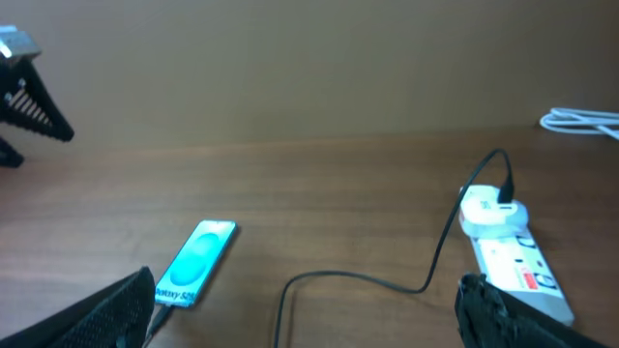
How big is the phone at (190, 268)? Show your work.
True size ≈ 14.4 cm
Opposite edges: (169, 304), (219, 220)
Size in the image = √((219 - 169)² + (304 - 220)²) = 98 px
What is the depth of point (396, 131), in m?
0.668
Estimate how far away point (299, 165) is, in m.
0.619
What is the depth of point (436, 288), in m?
0.360
